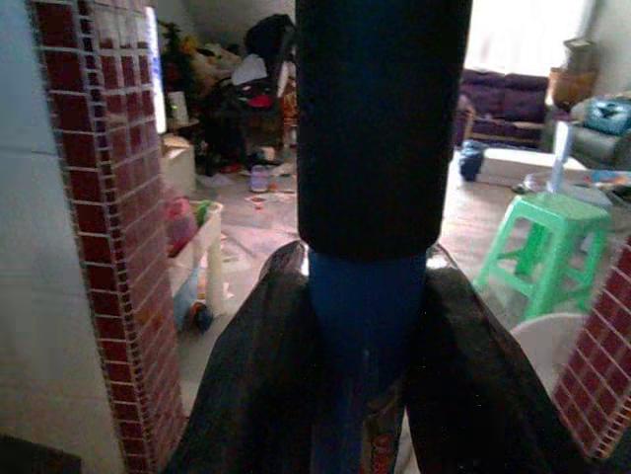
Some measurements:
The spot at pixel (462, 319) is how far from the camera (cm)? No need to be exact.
7 centimetres.
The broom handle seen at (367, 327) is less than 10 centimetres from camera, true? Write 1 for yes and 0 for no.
1
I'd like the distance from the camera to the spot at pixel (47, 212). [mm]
573 millimetres.
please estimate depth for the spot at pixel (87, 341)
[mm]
676 millimetres.
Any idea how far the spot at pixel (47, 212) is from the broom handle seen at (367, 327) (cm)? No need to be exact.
64 centimetres.
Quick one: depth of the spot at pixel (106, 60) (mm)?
495 millimetres.
